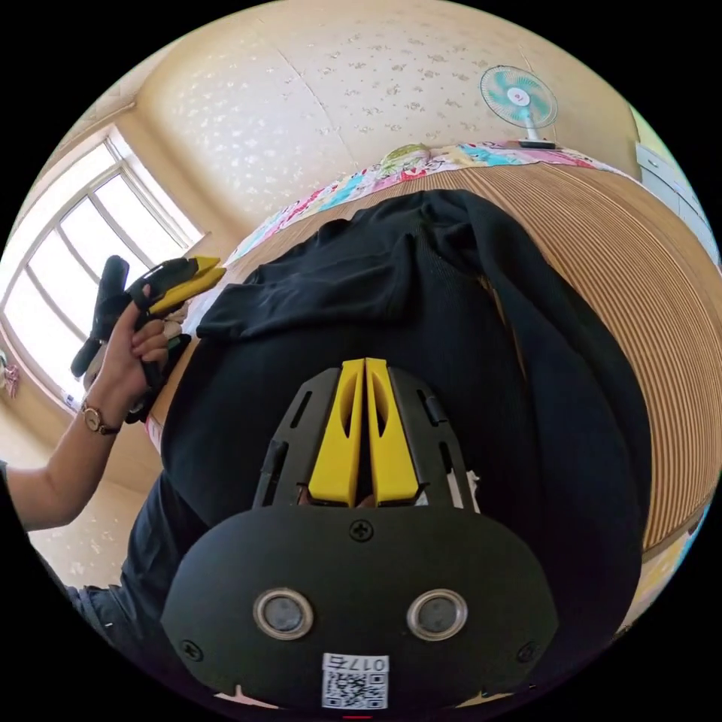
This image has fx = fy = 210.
Which has the lower depth value, point <326, 411> or point <415, 528>?
a. point <415, 528> b. point <326, 411>
a.
So how far away from us is point <388, 404> in this picture?
a. 0.8 inches b. 1.7 inches c. 3.5 inches
c.
Which lies at the greater depth: point <286, 541> or point <311, 414>?
a. point <286, 541> b. point <311, 414>
b.
Distance of point <388, 404> relative to point <304, 447>?
a. 1.6 inches b. 2.6 inches
a.
From where this photo was taken, how far away is point <304, 447>?
a. 2.8 inches b. 10.2 inches c. 5.4 inches
a.
